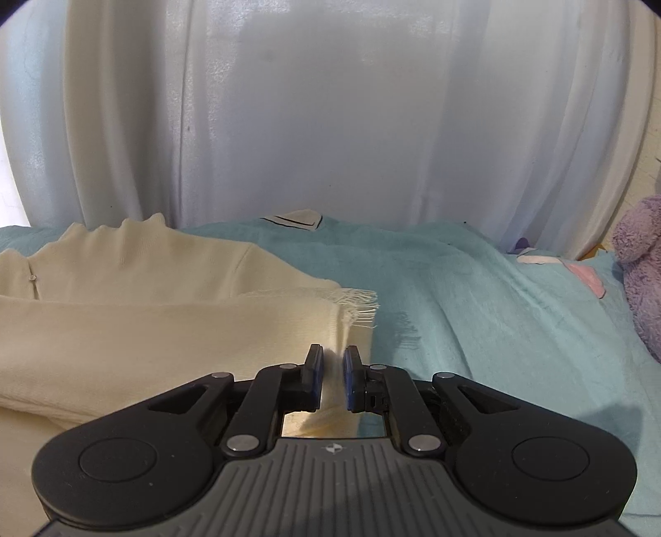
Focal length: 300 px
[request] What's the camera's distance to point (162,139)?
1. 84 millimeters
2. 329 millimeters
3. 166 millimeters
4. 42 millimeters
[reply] 2. 329 millimeters
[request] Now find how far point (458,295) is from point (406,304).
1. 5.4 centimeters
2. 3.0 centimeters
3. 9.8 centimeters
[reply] 1. 5.4 centimeters
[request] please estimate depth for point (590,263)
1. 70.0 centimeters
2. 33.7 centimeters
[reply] 2. 33.7 centimeters
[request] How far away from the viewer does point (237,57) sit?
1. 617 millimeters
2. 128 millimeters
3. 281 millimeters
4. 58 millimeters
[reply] 3. 281 millimeters
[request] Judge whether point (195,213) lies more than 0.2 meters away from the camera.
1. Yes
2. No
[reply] 1. Yes
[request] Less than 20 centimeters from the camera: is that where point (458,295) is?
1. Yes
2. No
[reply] 2. No
